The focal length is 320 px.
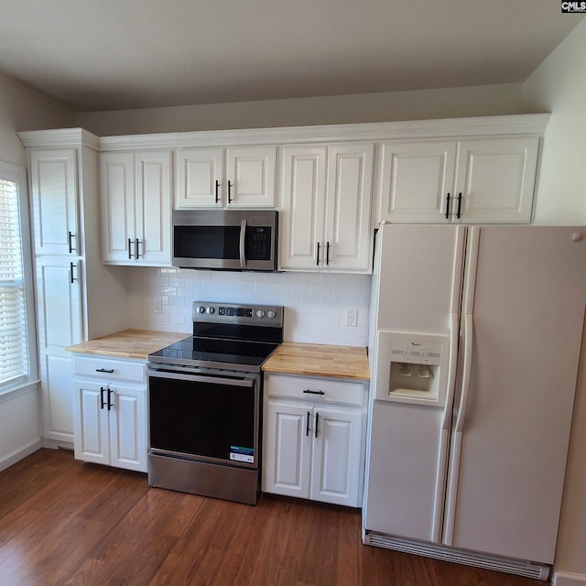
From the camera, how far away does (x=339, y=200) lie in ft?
6.88

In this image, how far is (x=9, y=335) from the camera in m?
2.34

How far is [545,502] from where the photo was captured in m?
1.56

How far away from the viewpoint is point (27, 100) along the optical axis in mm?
2348

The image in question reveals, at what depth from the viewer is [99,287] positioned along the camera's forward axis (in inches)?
96.8

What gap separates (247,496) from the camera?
6.62ft

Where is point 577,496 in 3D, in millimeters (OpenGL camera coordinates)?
(1376, -986, -1548)

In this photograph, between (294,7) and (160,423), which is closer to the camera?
(294,7)

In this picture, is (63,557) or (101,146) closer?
(63,557)

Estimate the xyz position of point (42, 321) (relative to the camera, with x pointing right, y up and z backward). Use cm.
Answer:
(-190, -22, -242)

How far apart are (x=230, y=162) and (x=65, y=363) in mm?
1938

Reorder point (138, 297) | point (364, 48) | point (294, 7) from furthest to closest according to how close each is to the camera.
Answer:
1. point (138, 297)
2. point (364, 48)
3. point (294, 7)

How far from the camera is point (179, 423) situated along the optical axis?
2062mm

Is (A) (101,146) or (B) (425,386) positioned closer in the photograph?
(B) (425,386)

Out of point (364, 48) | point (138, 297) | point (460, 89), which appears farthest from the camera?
point (138, 297)

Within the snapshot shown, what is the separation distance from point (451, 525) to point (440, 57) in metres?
2.58

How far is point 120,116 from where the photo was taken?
2678mm

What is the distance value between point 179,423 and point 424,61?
269 cm

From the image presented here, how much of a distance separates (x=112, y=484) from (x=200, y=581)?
103 centimetres

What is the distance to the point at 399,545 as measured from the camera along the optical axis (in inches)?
68.9

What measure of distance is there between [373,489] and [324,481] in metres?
0.34

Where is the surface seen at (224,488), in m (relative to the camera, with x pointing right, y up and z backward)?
(-0.44, -1.25, -2.04)

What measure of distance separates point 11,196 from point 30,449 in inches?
75.0
